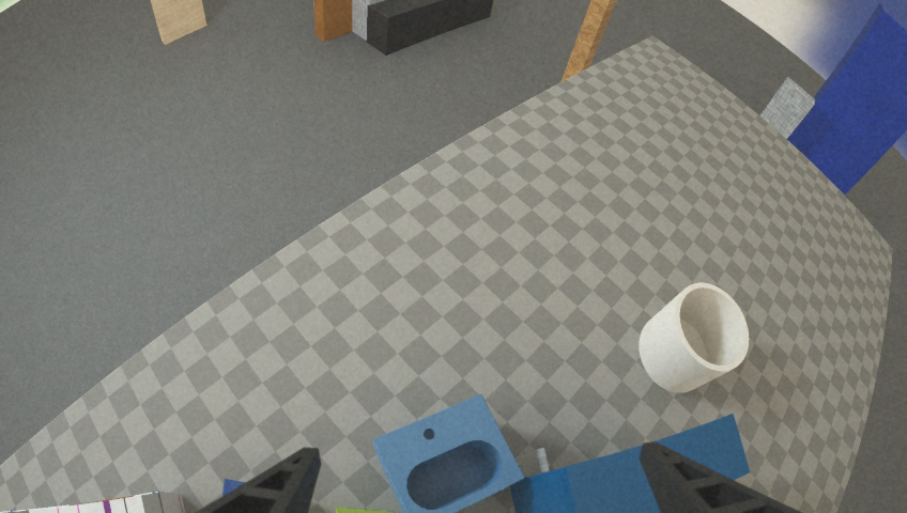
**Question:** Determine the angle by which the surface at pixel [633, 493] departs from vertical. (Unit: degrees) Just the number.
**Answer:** 90

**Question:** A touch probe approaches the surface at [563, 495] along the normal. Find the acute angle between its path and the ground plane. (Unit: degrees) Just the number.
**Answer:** 0

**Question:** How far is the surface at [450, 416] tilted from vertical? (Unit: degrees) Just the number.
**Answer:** 90

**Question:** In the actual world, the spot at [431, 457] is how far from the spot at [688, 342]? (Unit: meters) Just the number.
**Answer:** 0.243

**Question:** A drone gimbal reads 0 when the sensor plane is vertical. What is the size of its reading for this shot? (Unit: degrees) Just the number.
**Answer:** 58

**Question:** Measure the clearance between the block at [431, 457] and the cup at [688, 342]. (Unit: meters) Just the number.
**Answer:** 0.144

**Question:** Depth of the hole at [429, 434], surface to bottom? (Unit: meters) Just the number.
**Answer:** 0.006

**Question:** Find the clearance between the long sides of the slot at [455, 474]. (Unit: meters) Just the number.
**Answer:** 0.028

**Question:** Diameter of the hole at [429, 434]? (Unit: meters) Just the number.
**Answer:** 0.006

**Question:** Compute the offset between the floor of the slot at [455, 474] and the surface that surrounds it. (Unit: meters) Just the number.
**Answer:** 0.030

